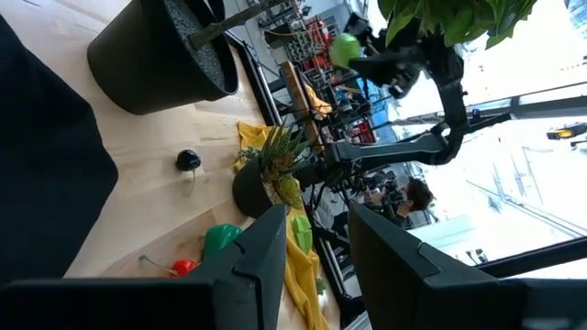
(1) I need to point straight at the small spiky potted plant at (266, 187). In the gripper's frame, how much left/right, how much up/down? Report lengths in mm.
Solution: 52 millimetres to the left / 113 millimetres down
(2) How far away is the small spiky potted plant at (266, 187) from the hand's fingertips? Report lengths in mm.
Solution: Around 312 millimetres
